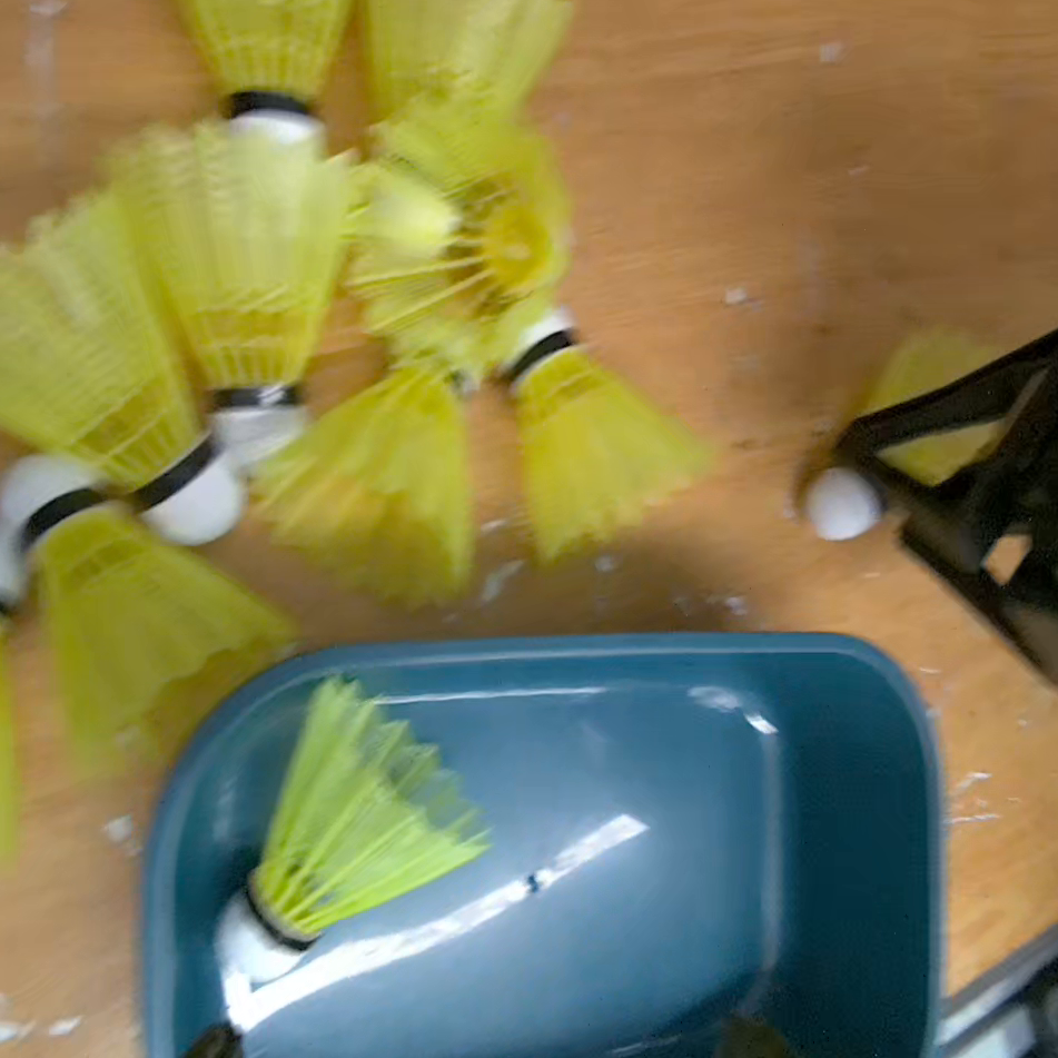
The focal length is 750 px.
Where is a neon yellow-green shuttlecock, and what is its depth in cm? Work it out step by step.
Pixel: (463, 21)
Edge pixels: (365, 37), (562, 37)
Size in the image = 562 − 365 = 197 px
Real size ≈ 6.1 cm
Distance from the camera = focal length × real size / size in the image = 750 × 6.1 / 197 = 23.2 cm
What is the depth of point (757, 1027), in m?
0.085
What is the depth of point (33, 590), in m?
0.211
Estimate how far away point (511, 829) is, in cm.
26.5
